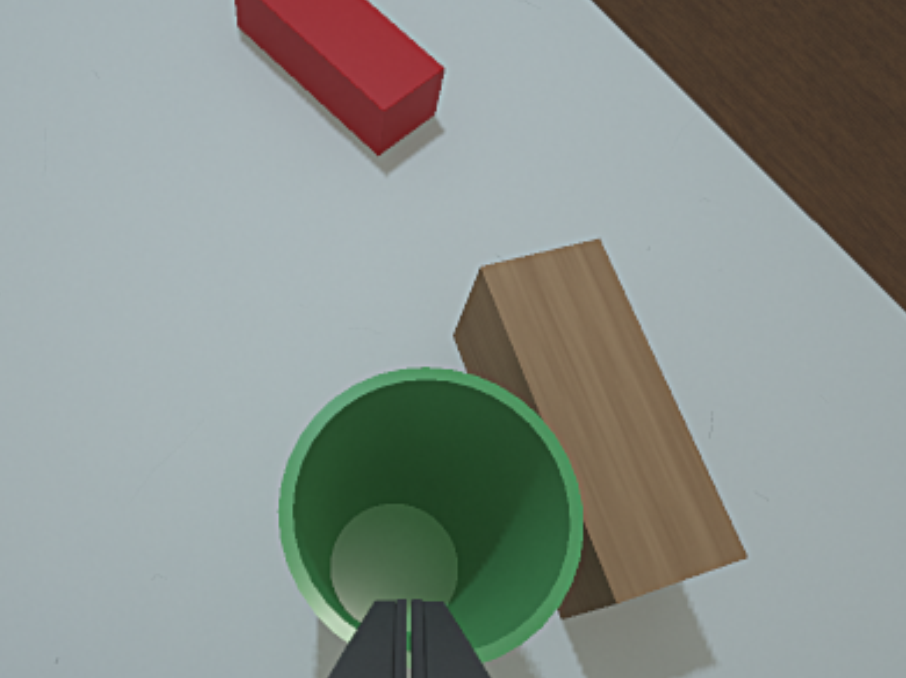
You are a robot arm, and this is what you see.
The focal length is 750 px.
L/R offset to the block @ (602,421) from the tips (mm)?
right 55 mm
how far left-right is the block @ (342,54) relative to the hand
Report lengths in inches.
left 0.9 in
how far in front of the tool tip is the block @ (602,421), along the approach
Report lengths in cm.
7.5 cm
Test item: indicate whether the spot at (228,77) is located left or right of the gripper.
left
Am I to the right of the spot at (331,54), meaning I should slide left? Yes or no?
yes
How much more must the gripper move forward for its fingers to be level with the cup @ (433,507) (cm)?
8.6 cm
